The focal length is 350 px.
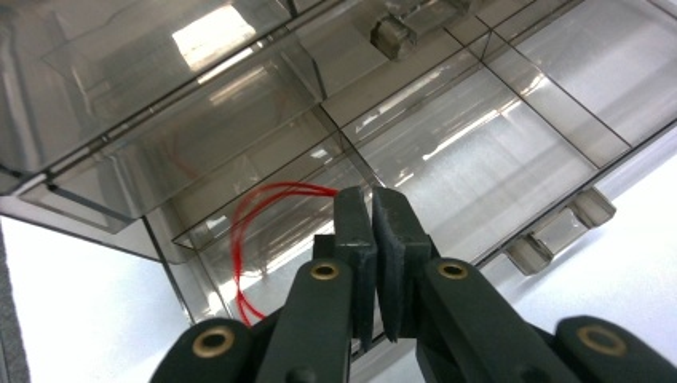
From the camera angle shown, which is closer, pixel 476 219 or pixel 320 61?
pixel 320 61

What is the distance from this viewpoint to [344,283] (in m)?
0.067

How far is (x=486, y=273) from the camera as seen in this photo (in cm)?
12.2

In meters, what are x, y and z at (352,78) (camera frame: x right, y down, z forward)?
(0.004, -0.037, 0.113)

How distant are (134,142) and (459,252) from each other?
0.109 metres

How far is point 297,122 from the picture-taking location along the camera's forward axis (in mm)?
155

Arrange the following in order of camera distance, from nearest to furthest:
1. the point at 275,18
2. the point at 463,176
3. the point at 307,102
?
the point at 275,18, the point at 307,102, the point at 463,176

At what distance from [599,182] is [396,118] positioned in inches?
3.15

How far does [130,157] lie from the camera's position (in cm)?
9.0

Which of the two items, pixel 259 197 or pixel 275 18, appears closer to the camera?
pixel 275 18

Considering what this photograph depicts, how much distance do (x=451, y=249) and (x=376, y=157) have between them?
0.155 ft

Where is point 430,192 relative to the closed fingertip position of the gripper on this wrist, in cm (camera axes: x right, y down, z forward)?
(2.6, -0.7, 2.2)

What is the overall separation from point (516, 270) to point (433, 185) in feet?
0.138

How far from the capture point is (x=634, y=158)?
0.129m

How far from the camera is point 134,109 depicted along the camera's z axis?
0.081 m

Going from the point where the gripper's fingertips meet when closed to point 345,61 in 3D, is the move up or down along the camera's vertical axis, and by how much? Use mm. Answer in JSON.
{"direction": "up", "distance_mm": 47}

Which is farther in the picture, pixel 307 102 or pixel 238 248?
pixel 238 248

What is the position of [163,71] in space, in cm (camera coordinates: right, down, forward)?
(-4.0, -2.8, 7.9)

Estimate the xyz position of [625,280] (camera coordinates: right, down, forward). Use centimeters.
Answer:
(9.6, 3.0, 11.5)

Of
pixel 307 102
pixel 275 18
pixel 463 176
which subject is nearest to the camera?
pixel 275 18

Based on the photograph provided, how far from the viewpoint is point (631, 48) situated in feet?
0.476

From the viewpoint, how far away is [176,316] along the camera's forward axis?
5.31 inches

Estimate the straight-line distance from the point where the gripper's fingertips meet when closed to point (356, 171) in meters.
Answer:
0.034

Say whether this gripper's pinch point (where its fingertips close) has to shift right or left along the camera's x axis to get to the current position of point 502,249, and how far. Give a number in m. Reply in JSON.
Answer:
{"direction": "right", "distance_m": 0.042}

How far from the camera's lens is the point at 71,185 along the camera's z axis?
8.6 centimetres

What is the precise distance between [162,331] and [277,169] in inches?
3.05

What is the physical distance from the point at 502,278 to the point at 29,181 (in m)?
0.139
